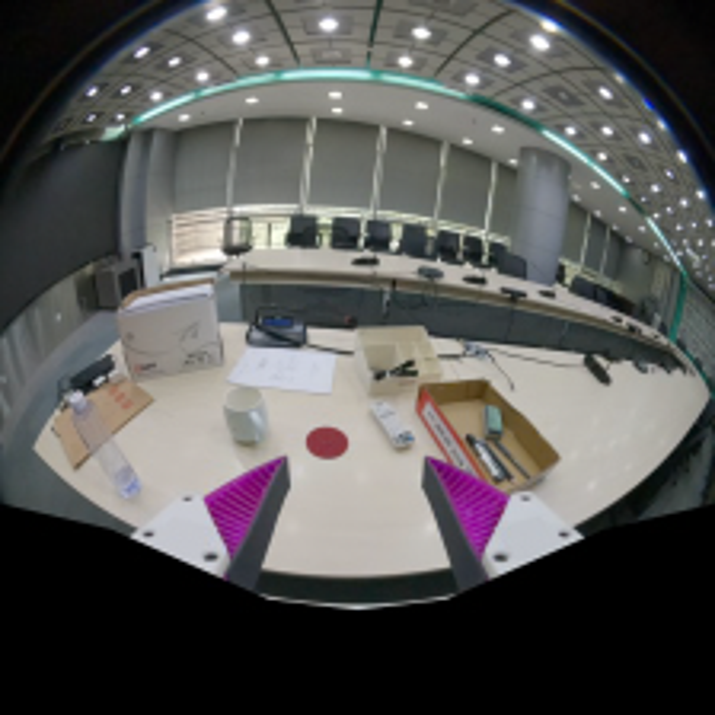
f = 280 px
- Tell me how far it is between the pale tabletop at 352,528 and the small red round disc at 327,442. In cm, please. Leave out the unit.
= 20.9
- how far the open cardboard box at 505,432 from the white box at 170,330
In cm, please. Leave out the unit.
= 94.0
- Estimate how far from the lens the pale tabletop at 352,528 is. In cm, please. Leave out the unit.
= 40.7
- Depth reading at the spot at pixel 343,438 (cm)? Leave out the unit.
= 59.2
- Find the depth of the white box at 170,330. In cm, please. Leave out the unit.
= 63.2
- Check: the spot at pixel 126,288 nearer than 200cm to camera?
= nope
